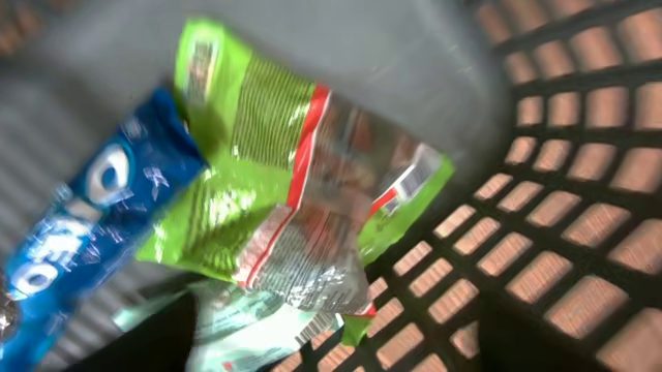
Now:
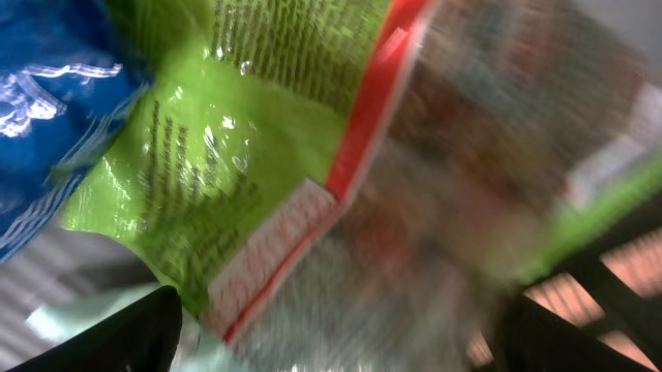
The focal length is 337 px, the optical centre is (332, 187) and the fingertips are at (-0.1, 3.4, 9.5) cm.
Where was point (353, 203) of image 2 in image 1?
[300, 208]
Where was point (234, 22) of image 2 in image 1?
[240, 139]
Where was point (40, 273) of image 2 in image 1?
[113, 294]
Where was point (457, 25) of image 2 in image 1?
[329, 131]
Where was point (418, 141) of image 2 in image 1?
[323, 176]
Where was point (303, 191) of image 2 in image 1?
[276, 209]
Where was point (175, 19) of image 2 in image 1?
[206, 136]
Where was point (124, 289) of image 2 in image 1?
[164, 296]
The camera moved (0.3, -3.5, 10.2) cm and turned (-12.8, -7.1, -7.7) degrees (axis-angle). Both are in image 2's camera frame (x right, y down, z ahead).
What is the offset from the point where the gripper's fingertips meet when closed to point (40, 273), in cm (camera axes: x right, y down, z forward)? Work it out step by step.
Match in image 1: (113, 294)
Lens distortion: small
With the camera's turn undone = (113, 294) rotated by (12.8, 7.1, 7.7) degrees = (168, 187)
Disparity in x = 168 - 40 = 128 px
Pixels from centre = 168 - 332 = -164 px
Depth = (focal length * move right - pixels from centre * move ahead) / disparity = (337 * 0.3 - (-164) * 10.2) / 128 = (101.1 - (-1672.8)) / 128 = 1773.9 / 128 = 13.9 cm
Right of the camera ~ -12.2 cm
Down from the camera ~ 3.6 cm
From the fingertips = (right, down, depth) - fingertips = (-12.2, 3.6, 13.9) - (-0.1, 3.4, 9.5) = (-12.1, 0.2, 4.4) cm
If I closed now, would that point be between the fingertips? no
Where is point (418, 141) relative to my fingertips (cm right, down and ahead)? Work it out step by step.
Match in image 1: (323, 176)
Lens distortion: too large to triangulate
Estimated depth ~ 11.0 cm
Right of the camera = (x - centre x) * depth / focal length = (418 - 332) * 11.0 / 337 = 2.8 cm
Down from the camera = (y - centre y) * depth / focal length = (141 - 187) * 11.0 / 337 = -1.5 cm
From the fingertips = (right, down, depth) - fingertips = (2.8, -1.5, 11.0) - (-0.1, 3.4, 9.5) = (2.9, -4.9, 1.5) cm
If I closed now, would that point be between the fingertips? no
